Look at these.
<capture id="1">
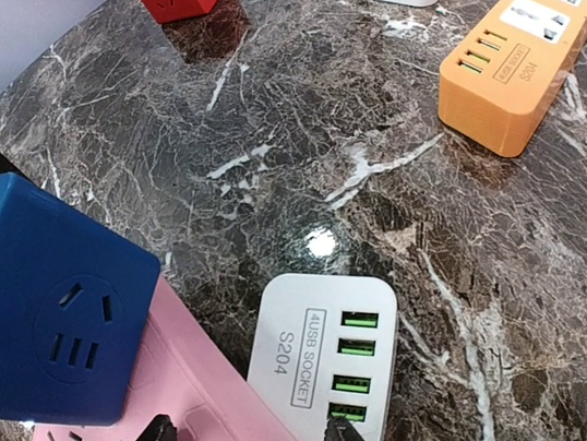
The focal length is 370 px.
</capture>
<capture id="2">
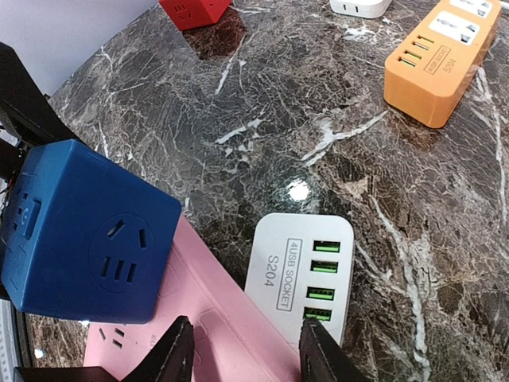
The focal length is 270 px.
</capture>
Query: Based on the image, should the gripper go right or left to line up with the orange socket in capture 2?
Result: Right
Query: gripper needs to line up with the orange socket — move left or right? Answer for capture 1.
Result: Right
